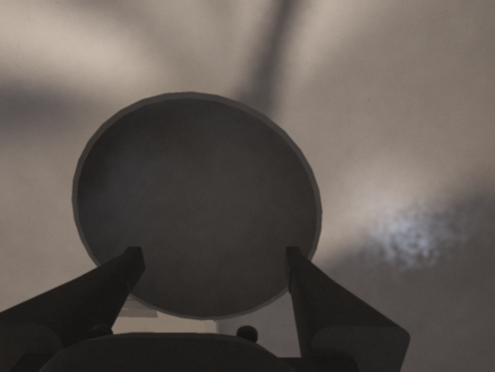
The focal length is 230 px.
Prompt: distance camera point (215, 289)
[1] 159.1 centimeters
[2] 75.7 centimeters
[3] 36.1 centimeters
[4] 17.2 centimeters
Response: [4] 17.2 centimeters

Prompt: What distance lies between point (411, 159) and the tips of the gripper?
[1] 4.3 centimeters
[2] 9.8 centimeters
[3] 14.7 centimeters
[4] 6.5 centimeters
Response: [3] 14.7 centimeters

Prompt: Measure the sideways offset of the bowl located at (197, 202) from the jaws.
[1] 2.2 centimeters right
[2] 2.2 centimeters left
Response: [2] 2.2 centimeters left

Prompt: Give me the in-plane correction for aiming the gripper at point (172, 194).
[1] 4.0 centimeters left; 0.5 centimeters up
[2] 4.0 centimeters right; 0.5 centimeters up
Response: [1] 4.0 centimeters left; 0.5 centimeters up

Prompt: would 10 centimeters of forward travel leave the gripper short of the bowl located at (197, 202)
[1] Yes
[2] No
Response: [2] No

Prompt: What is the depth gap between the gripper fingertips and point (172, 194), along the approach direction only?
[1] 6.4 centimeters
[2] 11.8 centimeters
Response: [1] 6.4 centimeters

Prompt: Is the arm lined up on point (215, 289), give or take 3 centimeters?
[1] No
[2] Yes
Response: [1] No

